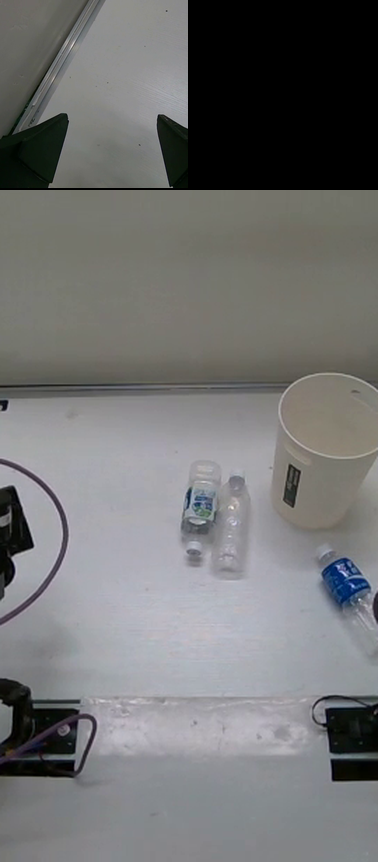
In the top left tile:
I need to line up with the metal rail at (59,65). How far sideways?
left: 150 millimetres
Estimate the distance between the camera and the metal rail at (59,65).
roughly 426 millimetres
